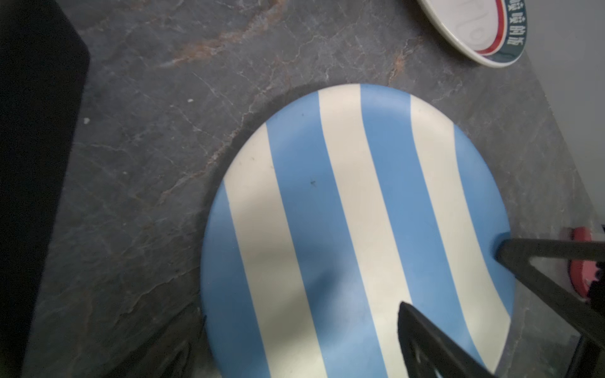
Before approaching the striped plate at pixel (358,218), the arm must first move 3.7 cm right and 1.5 cm up.
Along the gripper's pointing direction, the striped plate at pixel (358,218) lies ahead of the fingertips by 4.8 cm.
